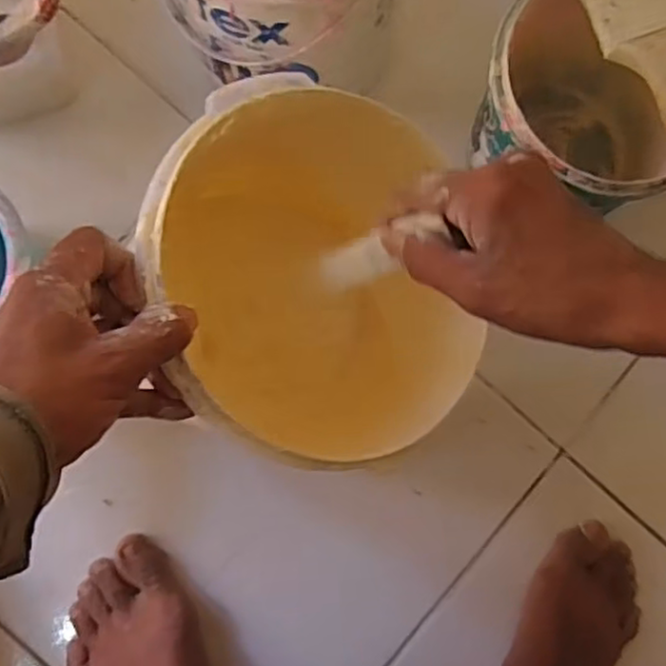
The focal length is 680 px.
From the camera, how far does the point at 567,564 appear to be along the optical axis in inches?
20.96

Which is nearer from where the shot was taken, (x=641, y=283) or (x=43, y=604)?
(x=641, y=283)

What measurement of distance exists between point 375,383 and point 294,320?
0.250ft

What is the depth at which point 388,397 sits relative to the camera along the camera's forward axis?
494mm

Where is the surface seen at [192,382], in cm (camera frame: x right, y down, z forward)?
(-6.7, 2.4, 33.2)

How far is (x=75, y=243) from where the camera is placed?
31.2cm

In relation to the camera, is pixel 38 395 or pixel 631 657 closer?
pixel 38 395

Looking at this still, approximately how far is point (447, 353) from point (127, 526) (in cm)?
31.2

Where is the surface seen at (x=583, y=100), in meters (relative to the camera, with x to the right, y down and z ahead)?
(0.236, -0.218, 0.617)

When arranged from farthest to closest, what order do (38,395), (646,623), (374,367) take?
(646,623) > (374,367) > (38,395)

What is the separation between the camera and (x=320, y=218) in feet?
1.605

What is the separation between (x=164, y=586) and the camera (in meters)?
0.543

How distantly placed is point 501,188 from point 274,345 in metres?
0.274

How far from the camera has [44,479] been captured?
0.851 feet

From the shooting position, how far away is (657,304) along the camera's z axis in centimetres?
25.8

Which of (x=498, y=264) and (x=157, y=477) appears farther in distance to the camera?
(x=157, y=477)

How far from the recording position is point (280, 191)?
48.4 cm

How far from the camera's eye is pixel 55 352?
27.0cm

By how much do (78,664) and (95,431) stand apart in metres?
0.360

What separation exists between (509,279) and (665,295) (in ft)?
0.203

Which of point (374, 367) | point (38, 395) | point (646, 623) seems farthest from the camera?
point (646, 623)

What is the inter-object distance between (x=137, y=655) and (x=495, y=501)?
309 millimetres

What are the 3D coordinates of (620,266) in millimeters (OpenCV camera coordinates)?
(117, -27, 266)
